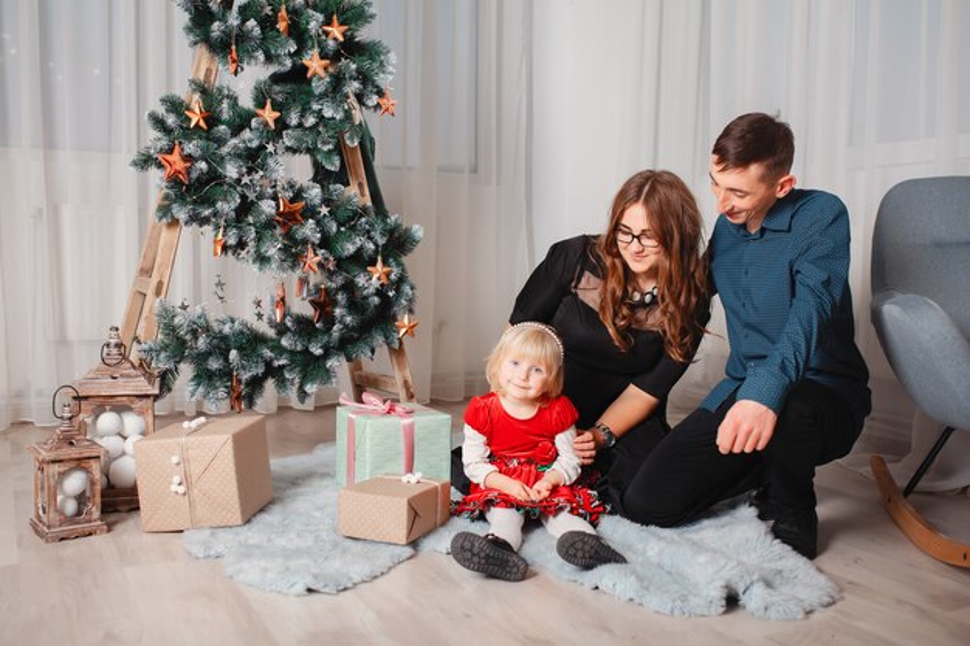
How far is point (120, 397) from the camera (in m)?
2.029
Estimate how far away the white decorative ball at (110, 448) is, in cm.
202.1
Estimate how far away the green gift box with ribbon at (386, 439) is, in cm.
211.5
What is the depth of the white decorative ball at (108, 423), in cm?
201.6
